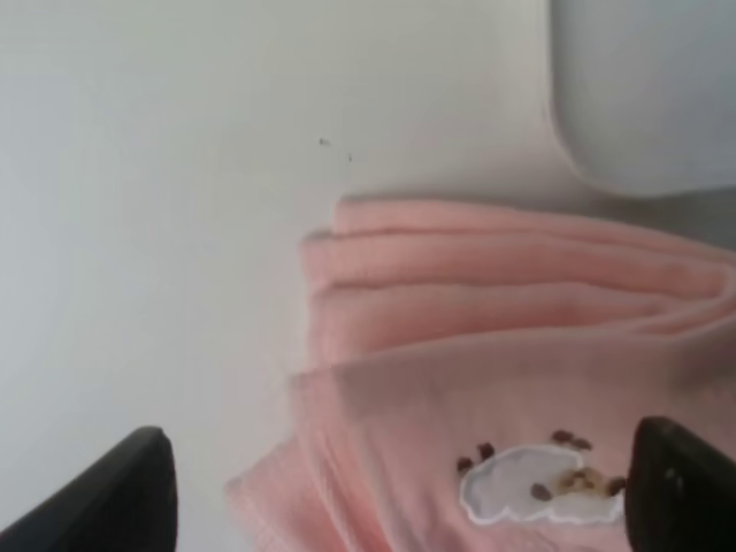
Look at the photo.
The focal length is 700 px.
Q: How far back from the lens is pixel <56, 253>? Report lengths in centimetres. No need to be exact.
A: 18 centimetres
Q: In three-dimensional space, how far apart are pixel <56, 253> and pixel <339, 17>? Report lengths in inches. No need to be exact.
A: 4 inches
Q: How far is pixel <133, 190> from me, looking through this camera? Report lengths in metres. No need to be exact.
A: 0.18 metres
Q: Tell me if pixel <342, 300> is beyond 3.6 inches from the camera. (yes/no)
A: yes
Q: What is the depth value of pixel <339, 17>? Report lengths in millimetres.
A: 180 millimetres
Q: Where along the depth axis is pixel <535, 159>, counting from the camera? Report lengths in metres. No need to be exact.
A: 0.20 metres
